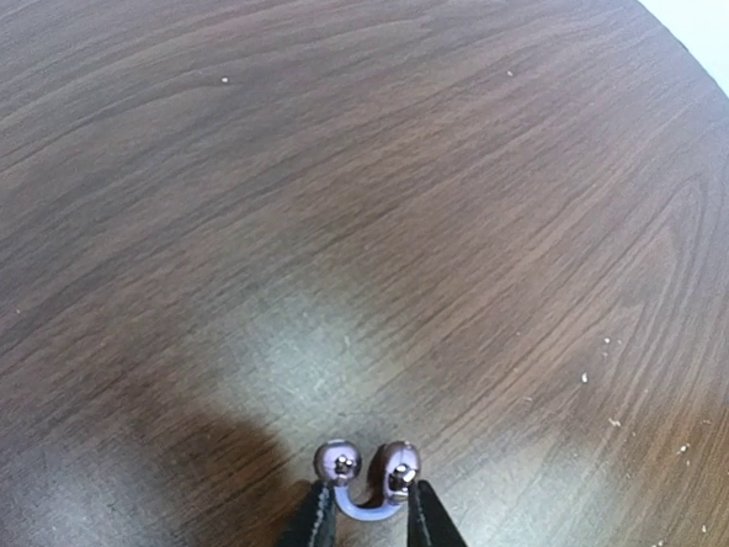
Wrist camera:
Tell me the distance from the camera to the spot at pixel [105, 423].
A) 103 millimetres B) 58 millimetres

A

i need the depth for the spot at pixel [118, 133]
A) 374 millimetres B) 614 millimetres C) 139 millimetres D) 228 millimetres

C

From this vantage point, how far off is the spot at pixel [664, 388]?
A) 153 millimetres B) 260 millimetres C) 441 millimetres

A

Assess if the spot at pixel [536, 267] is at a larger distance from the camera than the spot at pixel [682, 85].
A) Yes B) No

B

